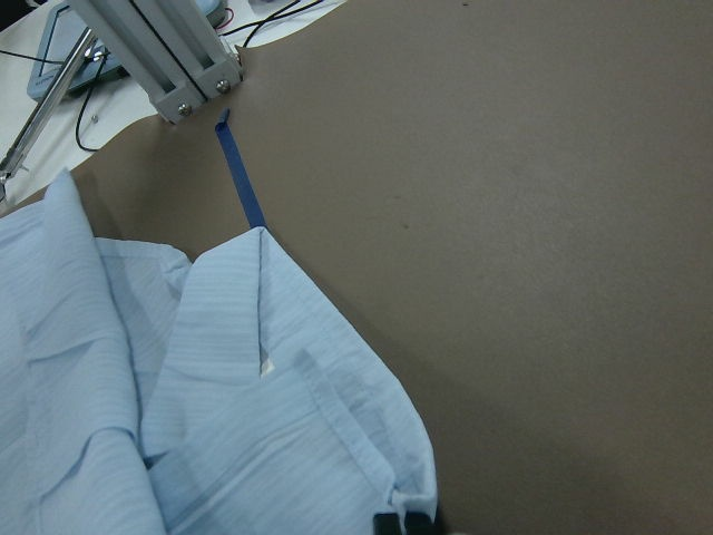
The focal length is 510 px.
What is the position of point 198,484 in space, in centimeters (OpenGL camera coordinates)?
(-7.2, -9.8, -23.2)

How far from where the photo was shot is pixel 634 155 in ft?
0.81

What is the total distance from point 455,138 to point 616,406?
164 millimetres

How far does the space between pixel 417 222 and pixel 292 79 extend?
0.544 ft

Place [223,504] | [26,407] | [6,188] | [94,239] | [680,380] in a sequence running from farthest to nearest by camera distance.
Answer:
[6,188] > [94,239] > [26,407] > [223,504] > [680,380]

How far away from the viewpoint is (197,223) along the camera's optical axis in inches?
12.94

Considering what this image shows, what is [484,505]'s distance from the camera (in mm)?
194

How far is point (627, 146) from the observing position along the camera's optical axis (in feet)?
0.82

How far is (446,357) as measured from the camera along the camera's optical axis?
229 millimetres

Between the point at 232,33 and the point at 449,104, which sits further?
the point at 232,33

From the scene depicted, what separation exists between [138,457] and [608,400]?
210 millimetres

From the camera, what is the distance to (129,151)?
39.0 centimetres

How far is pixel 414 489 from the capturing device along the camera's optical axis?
0.644 ft

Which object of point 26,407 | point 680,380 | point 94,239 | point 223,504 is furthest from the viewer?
point 94,239

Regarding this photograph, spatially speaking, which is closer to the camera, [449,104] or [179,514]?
[179,514]

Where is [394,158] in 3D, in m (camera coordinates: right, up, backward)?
(0.021, 0.062, -0.299)

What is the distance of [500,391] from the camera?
212mm

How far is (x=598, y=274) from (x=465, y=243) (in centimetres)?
6.2

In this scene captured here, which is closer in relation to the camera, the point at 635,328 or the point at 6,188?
the point at 635,328

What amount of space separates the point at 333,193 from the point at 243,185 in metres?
0.07

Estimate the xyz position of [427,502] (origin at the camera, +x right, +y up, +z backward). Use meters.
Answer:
(0.025, -0.086, -0.188)

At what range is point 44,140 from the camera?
2.168 feet

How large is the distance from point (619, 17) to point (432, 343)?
0.22 m
